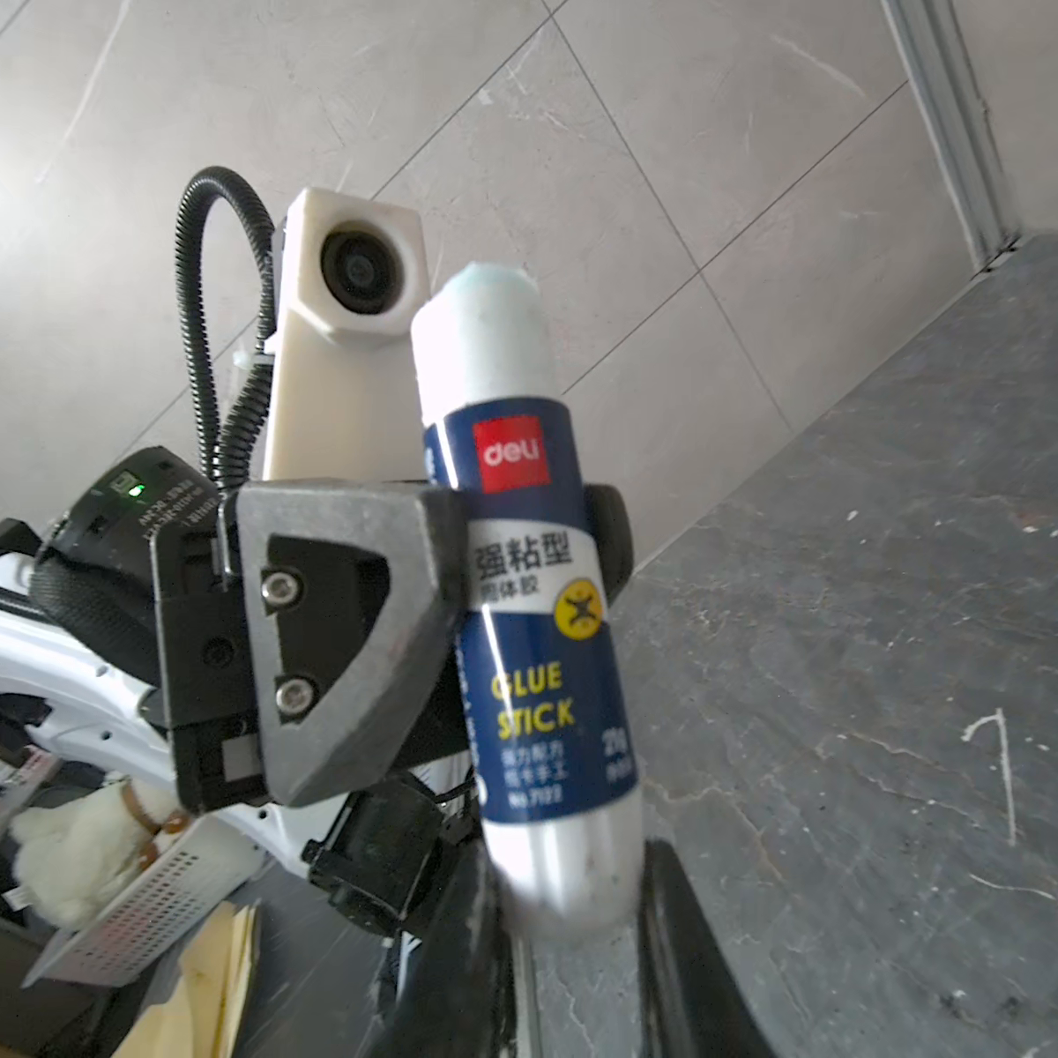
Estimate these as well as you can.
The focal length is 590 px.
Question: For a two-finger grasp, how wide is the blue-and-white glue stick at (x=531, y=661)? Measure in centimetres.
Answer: 2.1 cm

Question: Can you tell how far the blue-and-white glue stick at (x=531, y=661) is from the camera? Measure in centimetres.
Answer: 8.3 cm

